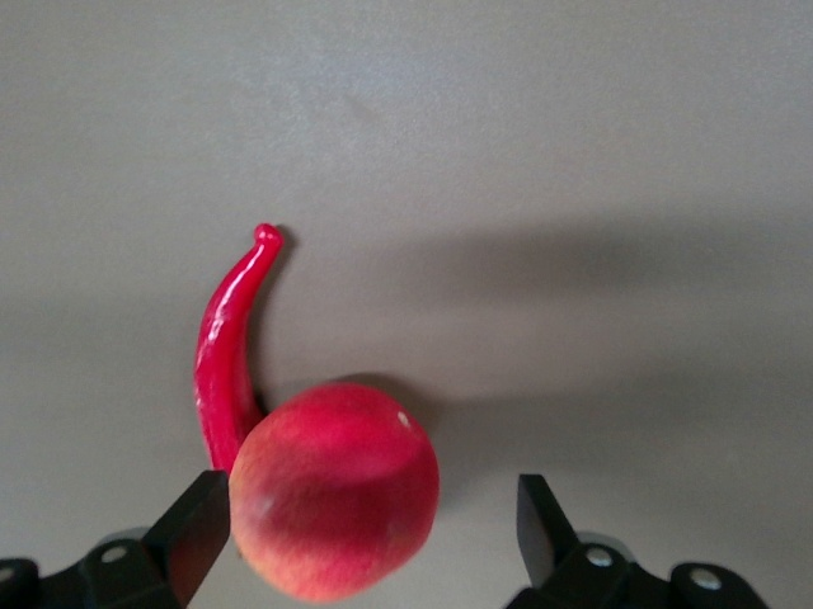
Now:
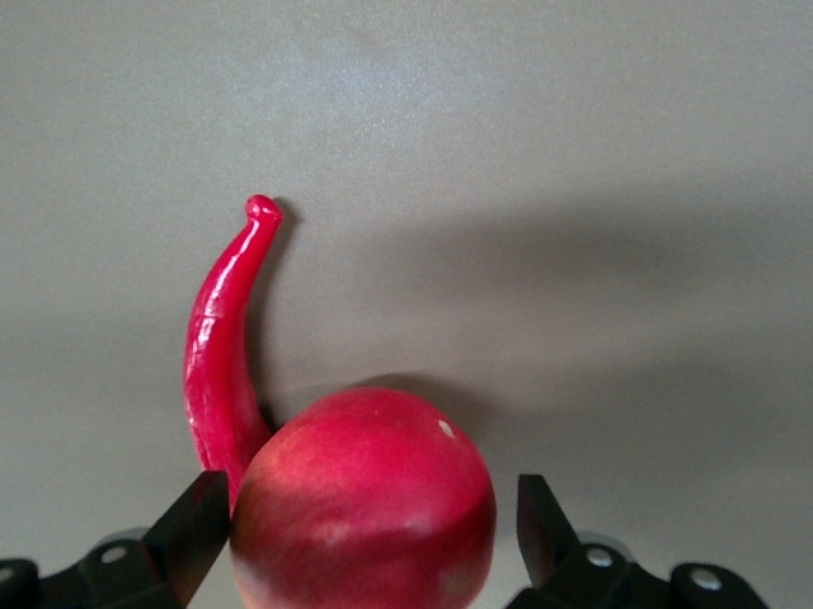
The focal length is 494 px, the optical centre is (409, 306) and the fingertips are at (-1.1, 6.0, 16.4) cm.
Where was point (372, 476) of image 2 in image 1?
[341, 451]
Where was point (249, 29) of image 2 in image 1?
[265, 89]
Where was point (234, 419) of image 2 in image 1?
[233, 402]
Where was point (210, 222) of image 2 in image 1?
[223, 240]
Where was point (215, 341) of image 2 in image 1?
[222, 339]
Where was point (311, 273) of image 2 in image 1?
[305, 287]
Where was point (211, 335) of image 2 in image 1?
[219, 334]
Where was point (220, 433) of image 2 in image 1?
[221, 414]
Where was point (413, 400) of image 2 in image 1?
[380, 394]
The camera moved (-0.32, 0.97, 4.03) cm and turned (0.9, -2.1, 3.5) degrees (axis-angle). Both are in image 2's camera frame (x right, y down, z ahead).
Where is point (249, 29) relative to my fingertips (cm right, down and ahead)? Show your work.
Same point in image 1: (265, 89)
Lens distortion: small
With the camera's turn undone = (265, 89) rotated by (-0.9, 2.1, -3.5) degrees = (273, 109)
Shift in y = 109 - 29 = 80 px
Pixels from centre = 109 - 306 = -197 px
Depth = (focal length · move down - pixels from centre · move ahead) / shift = (494 · 0.97 - (-197) · 4.03) / 80 = (479.18 - (-793.91)) / 80 = 1273.09 / 80 = 15.9 cm
Right of the camera = (x - centre x) · depth / focal length = (249 - 409) · 15.9 / 494 = -5.1 cm
Down from the camera = (y - centre y) · depth / focal length = (29 - 306) · 15.9 / 494 = -8.9 cm
From the fingertips = (right, down, depth) - fingertips = (-5.1, -8.9, 15.9) - (-1.1, 6.0, 16.4) = (-4.0, -14.9, -0.5) cm
Between the fingers? no
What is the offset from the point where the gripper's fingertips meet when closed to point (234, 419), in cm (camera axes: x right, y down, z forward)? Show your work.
Same point in image 1: (233, 402)
Lens distortion: small
With the camera's turn undone = (233, 402) rotated by (-0.9, 2.1, -3.5) degrees = (259, 419)
Shift in x = 259 - 234 = 25 px
Pixels from centre = 259 - 409 = -150 px
Depth = (focal length · move right - pixels from centre · move ahead) / shift = (494 · (-0.32) - (-150) · 4.03) / 25 = (-158.08 - (-604.5)) / 25 = 446.42 / 25 = 17.9 cm
Right of the camera = (x - centre x) · depth / focal length = (234 - 409) · 17.9 / 494 = -6.3 cm
Down from the camera = (y - centre y) · depth / focal length = (419 - 306) · 17.9 / 494 = 4.1 cm
From the fingertips = (right, down, depth) - fingertips = (-6.3, 4.1, 17.9) - (-1.1, 6.0, 16.4) = (-5.2, -1.9, 1.5) cm
Between the fingers? no
